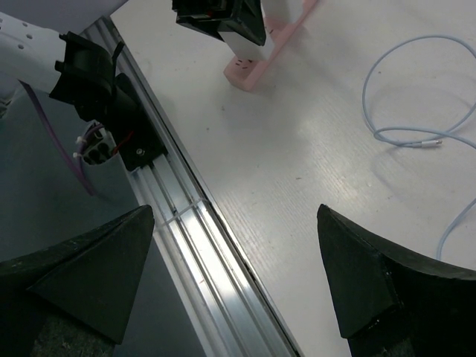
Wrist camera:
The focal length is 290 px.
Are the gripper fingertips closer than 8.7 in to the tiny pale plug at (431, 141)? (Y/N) N
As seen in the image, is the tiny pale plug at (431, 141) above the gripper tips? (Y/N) Y
